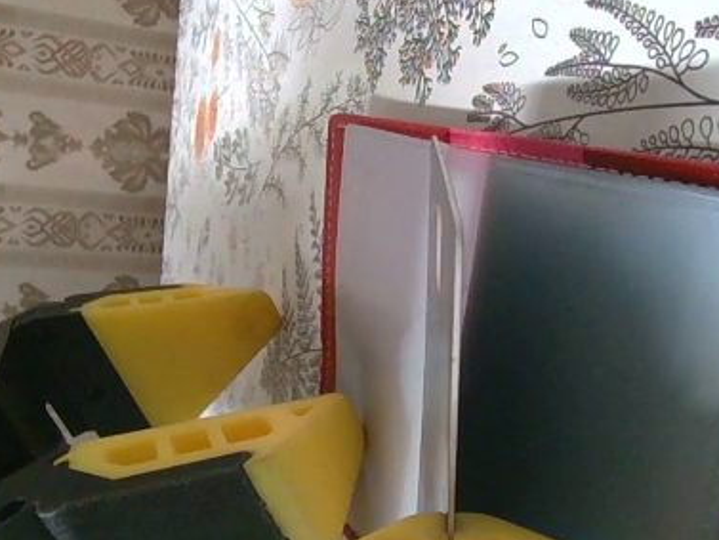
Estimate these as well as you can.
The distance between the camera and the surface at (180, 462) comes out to 6 inches.
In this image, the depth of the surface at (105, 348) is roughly 10 inches.
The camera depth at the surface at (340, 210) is 7 inches.
